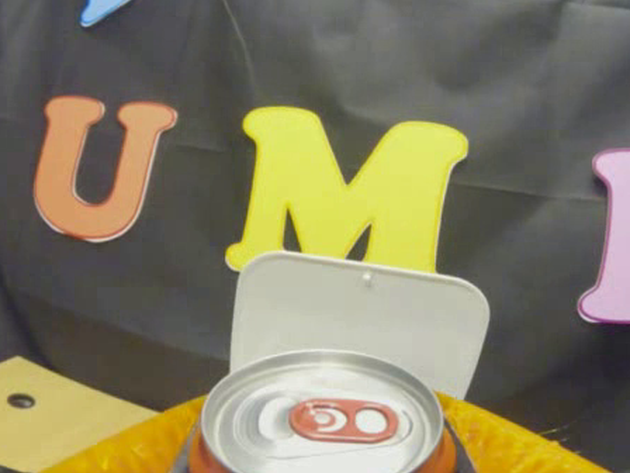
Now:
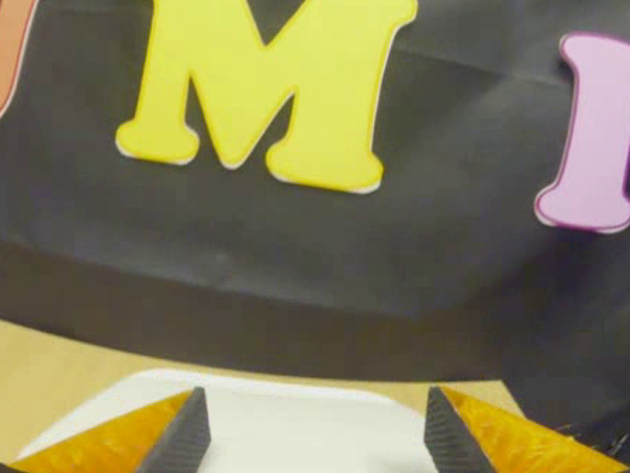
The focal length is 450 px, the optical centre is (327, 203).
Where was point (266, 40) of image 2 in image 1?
[347, 180]
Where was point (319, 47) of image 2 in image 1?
[390, 186]
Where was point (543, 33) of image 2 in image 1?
[579, 153]
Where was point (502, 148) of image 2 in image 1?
[548, 259]
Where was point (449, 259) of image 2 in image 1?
[505, 358]
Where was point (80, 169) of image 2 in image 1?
[194, 277]
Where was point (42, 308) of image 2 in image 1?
[149, 389]
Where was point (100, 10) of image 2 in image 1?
[212, 148]
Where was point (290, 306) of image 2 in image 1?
hidden
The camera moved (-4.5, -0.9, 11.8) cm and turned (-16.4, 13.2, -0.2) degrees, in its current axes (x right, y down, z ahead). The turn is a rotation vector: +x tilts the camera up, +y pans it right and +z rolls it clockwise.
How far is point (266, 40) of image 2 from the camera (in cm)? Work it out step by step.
Same point in image 1: (347, 180)
Lens distortion: too large to triangulate
Depth by eye ~ 50.1 cm
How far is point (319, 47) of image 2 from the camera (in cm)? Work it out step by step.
Same point in image 1: (390, 186)
Lens distortion: too large to triangulate
Depth by eye ~ 50.2 cm
